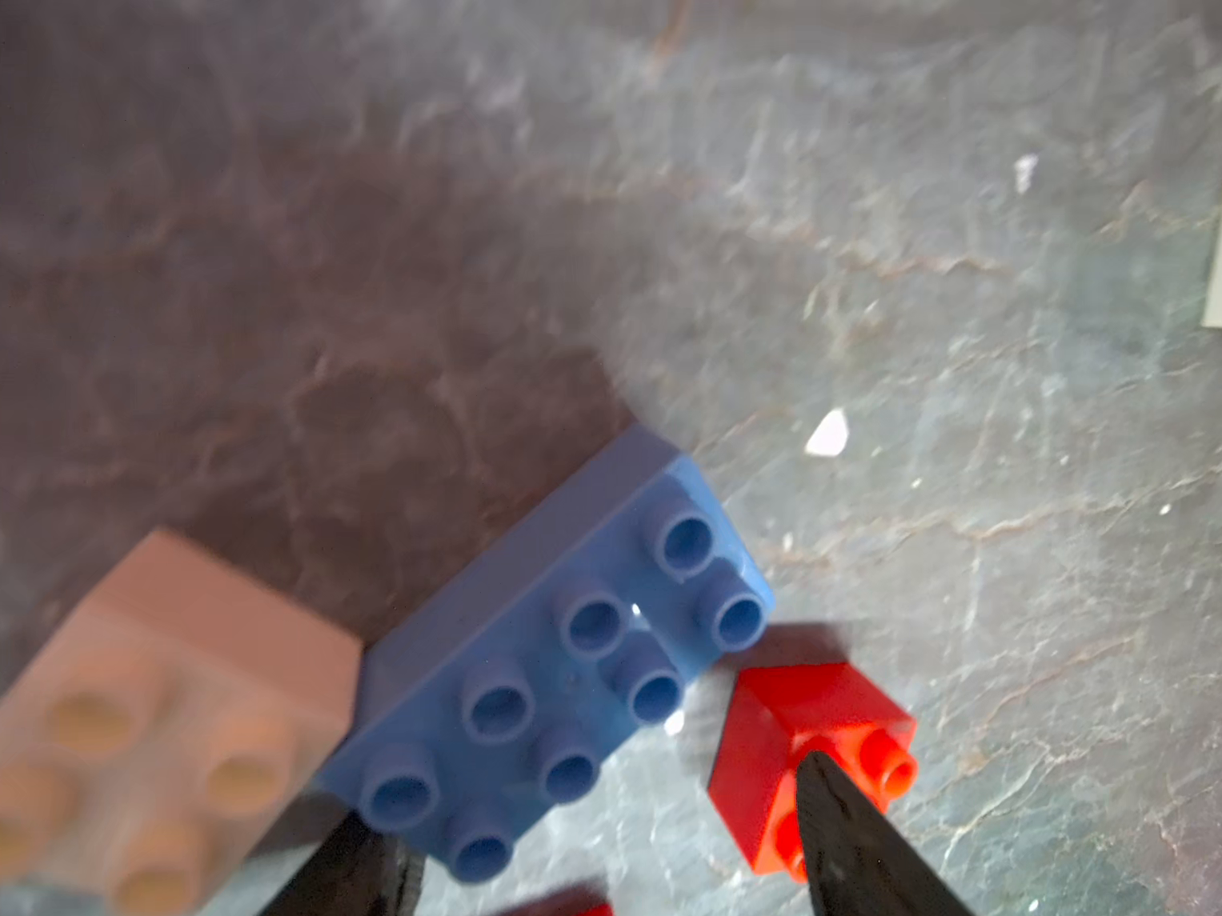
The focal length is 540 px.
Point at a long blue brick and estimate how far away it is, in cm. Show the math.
Location: (554, 651)
Edge pixels: (461, 572), (618, 746)
Size in the image = √((618 − 461)² + (746 − 572)²) = 234 px
Physical size ≈ 3.5 cm
Depth = focal length × physical size / size in the image = 540 × 3.5 / 234 = 8.1 cm
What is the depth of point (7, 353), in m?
0.06
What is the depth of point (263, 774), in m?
0.07
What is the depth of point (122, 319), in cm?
6.5
